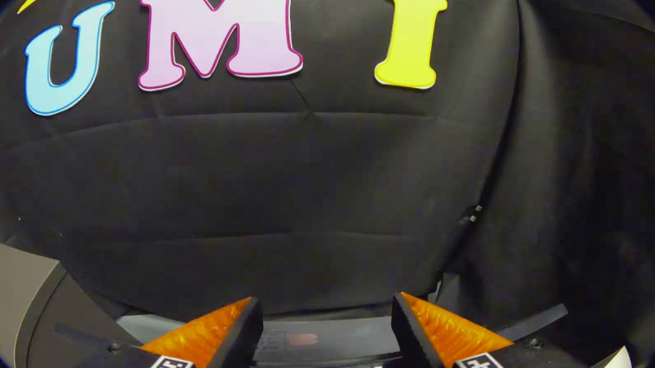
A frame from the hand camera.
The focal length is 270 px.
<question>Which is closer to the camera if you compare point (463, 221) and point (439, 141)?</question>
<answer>point (439, 141)</answer>
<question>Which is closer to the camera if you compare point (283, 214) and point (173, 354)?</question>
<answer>point (173, 354)</answer>
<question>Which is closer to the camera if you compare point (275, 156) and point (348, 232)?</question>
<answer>point (275, 156)</answer>
